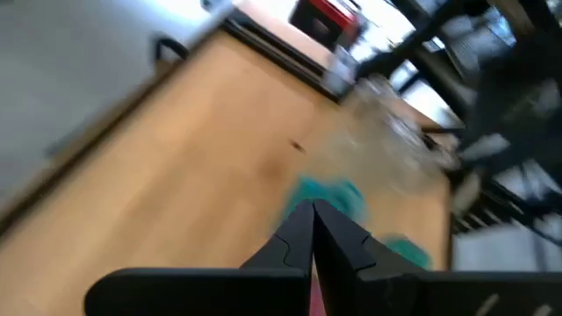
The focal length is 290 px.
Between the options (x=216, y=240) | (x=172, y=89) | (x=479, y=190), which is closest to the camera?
(x=216, y=240)

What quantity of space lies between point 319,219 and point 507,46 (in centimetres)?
21.1

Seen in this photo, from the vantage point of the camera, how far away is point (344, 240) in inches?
2.79

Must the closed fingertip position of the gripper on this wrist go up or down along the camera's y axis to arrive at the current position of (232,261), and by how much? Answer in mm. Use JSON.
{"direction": "down", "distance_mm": 145}

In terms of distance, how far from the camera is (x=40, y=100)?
4.227 ft

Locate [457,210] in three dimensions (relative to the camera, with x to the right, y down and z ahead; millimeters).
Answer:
(439, 125, 713)

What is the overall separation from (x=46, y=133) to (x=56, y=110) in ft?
0.425

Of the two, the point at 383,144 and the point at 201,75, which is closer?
the point at 383,144

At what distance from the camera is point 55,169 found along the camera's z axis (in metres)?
0.418

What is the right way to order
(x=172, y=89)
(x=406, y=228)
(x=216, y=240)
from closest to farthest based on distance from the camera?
(x=216, y=240) < (x=172, y=89) < (x=406, y=228)

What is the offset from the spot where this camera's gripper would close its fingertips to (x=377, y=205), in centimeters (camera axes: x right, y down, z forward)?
(19.8, 8.1, 52.2)

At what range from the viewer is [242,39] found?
696 millimetres

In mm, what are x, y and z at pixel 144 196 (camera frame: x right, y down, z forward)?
(-225, 57, 458)

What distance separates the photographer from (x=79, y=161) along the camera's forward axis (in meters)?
0.440

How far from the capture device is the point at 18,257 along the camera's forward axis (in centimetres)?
36.5

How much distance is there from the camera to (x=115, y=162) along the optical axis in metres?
0.464

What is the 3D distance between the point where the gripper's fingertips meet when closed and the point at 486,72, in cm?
19.7

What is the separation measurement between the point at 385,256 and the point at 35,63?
184.2 cm

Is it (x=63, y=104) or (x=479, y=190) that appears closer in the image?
(x=479, y=190)

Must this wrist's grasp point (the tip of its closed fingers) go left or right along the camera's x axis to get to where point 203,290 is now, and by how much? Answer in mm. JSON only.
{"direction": "left", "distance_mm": 20}

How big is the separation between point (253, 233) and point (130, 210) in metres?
0.201

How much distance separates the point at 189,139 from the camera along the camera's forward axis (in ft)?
1.748

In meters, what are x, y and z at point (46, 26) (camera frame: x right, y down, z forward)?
(-1.231, -0.699, 1.463)

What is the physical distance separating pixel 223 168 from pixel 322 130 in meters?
0.263

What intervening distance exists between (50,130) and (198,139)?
1124 millimetres

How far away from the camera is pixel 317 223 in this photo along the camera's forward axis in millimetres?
85
